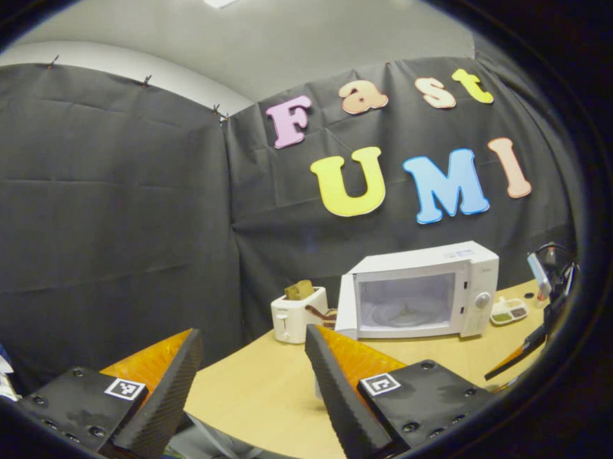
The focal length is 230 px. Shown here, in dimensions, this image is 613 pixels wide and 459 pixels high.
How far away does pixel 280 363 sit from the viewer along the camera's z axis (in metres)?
0.560

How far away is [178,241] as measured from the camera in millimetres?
863

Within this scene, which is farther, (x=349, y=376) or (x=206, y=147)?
(x=206, y=147)

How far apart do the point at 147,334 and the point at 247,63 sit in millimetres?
3113

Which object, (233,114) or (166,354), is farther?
(233,114)

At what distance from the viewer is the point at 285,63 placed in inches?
80.02

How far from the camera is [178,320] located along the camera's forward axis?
0.775m

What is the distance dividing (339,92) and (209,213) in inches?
43.10

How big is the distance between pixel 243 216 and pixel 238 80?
2.471 meters

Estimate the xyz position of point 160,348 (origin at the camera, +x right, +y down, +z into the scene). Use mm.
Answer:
(-76, 78, 89)

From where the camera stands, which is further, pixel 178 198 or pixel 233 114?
pixel 233 114

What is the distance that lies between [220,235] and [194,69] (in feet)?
8.646

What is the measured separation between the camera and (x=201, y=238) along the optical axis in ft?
3.210

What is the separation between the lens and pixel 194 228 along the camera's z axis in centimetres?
95.5

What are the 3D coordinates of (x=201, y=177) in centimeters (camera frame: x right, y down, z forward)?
(-54.3, -32.1, 106.1)

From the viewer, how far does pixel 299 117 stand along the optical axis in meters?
1.191

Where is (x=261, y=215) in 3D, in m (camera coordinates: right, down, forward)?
(-0.235, -0.082, 1.151)

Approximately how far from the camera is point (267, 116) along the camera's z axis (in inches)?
49.88

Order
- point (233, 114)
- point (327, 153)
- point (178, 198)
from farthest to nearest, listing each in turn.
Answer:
point (233, 114), point (327, 153), point (178, 198)

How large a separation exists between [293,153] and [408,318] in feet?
3.407

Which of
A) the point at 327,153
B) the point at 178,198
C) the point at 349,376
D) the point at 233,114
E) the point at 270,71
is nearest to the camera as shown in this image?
the point at 349,376

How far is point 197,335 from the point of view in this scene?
0.389 ft

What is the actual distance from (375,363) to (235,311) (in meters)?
1.121
